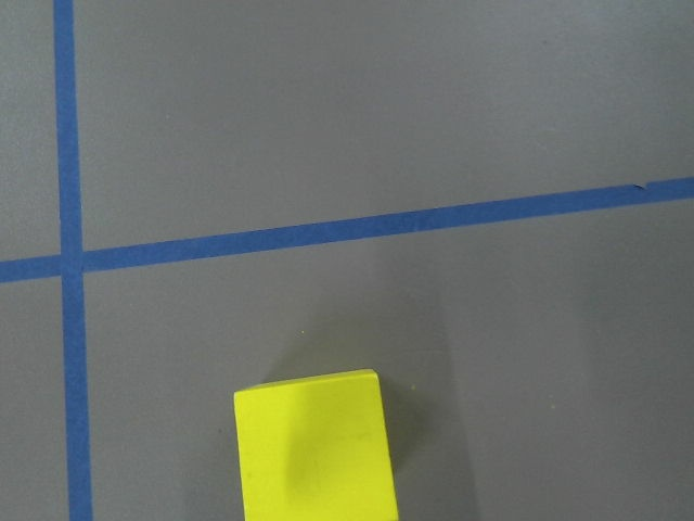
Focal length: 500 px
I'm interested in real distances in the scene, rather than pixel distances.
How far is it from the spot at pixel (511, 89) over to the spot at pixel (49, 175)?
228 millimeters
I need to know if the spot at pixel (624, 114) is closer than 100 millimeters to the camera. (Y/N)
N
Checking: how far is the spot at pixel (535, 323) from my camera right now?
228 millimeters
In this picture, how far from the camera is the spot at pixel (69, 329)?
230 millimeters
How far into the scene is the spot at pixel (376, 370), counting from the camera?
225 millimeters
